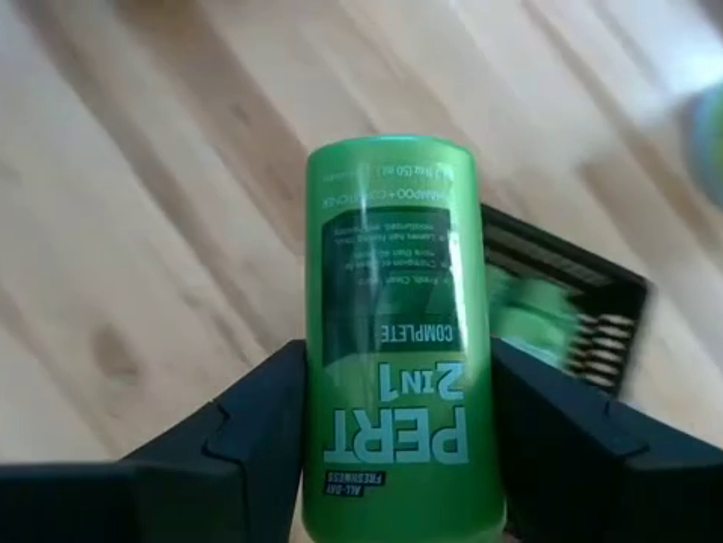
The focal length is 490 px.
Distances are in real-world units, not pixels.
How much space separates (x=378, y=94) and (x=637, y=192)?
0.595 feet

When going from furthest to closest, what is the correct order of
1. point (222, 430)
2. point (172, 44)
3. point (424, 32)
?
point (424, 32) > point (172, 44) > point (222, 430)

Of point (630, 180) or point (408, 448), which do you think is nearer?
point (408, 448)

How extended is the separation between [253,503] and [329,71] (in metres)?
0.277

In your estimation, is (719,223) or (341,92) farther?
(719,223)

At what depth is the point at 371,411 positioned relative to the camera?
86mm

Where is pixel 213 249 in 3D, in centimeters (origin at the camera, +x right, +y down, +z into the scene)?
(-8.3, -1.2, 27.1)

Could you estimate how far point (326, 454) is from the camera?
3.43 inches

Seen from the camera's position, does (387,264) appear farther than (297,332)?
No

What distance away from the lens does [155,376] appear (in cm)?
25.9

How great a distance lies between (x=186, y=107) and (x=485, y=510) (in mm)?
265

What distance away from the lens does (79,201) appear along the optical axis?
26.2 cm

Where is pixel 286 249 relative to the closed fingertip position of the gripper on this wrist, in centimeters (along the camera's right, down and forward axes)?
(-5.2, -3.1, 16.9)

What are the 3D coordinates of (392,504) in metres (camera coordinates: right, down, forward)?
(0.005, 0.039, 0.082)

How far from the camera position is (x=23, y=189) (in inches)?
10.16

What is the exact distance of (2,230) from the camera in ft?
0.833

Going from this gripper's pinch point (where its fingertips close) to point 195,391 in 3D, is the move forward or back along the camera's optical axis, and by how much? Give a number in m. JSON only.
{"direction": "forward", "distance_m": 0.152}

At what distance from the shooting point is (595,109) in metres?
0.324

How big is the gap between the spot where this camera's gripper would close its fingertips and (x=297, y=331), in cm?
17.2

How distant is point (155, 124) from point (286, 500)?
25.0cm

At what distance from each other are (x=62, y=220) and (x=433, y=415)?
0.824 feet

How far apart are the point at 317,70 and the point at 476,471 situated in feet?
0.867

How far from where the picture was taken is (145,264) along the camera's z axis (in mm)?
264

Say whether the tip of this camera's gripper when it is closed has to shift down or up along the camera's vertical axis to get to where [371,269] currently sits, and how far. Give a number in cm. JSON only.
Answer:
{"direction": "up", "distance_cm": 1.9}

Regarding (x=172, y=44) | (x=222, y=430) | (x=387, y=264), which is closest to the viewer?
(x=222, y=430)

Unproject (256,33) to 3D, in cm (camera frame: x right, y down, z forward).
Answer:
(-6.3, -14.2, 29.0)

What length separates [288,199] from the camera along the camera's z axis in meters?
0.282
